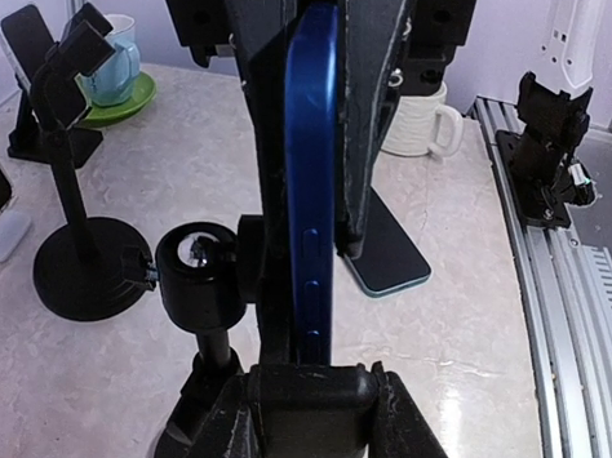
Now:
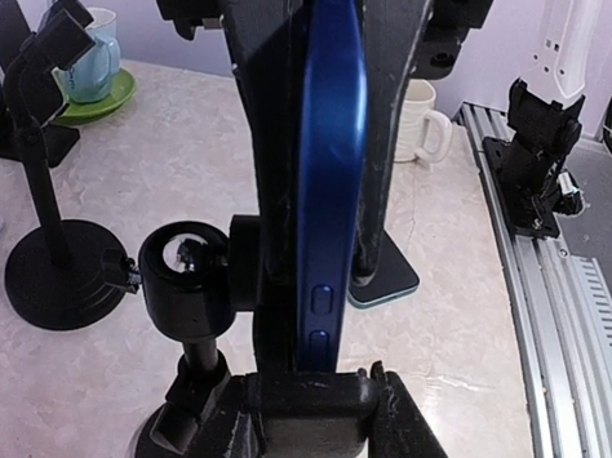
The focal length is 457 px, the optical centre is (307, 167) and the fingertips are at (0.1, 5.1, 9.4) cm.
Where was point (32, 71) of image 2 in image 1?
[57, 78]
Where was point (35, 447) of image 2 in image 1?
[62, 430]
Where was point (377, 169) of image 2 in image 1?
[361, 147]
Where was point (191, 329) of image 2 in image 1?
[204, 320]
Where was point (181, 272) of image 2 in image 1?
[194, 267]
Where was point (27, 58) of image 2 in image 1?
[52, 66]
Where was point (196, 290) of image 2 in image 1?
[208, 282]
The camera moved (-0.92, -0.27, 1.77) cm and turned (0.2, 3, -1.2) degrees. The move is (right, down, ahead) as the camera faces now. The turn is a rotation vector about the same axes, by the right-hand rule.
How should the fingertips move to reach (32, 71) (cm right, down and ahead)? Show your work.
Same point in image 1: (57, 78)
Lens distortion: too large to triangulate
Depth by eye ≈ 24.0 cm
Right of the camera ≈ -16.8 cm
Down from the camera ≈ -5.8 cm
From the fingertips = (right, down, depth) - fingertips = (-16.8, -5.8, 24.0) - (0.1, 5.1, 9.4) = (-16.9, -10.9, 14.6) cm
Would the fingertips close on that exact spot? no
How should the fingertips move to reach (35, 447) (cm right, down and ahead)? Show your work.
Same point in image 1: (62, 430)
Lens distortion: too large to triangulate
Depth by eye ≈ 22.5 cm
Right of the camera ≈ -18.0 cm
Down from the camera ≈ 18.6 cm
From the fingertips = (right, down, depth) - fingertips = (-18.0, 18.6, 22.5) - (0.1, 5.1, 9.4) = (-18.1, 13.5, 13.1) cm
Would the fingertips close on that exact spot? no
